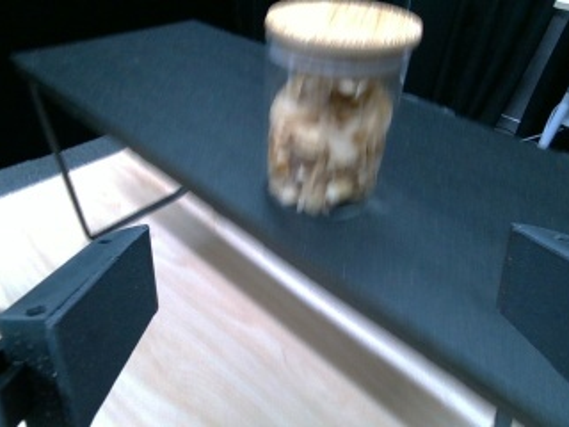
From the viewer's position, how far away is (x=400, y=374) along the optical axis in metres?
0.36

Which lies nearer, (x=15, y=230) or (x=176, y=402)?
(x=176, y=402)

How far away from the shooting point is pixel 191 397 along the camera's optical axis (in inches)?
13.07

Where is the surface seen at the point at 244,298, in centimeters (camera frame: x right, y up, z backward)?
(-4.3, -9.0, -41.4)

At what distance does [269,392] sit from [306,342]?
0.06 metres

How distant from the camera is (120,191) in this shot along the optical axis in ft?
1.74

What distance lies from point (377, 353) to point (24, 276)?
1.247 feet

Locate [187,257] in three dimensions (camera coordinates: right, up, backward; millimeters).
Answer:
(-113, -51, -450)

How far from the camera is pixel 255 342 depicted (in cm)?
37.5

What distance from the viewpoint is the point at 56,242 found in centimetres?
45.5

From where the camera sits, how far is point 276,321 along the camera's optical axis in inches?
15.56

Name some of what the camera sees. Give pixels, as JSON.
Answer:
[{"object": "jar", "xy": [329, 141]}]

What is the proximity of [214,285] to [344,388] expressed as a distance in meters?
0.17

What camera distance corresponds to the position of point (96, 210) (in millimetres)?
497

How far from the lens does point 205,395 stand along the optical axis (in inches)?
13.14

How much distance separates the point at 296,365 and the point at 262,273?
0.12 meters
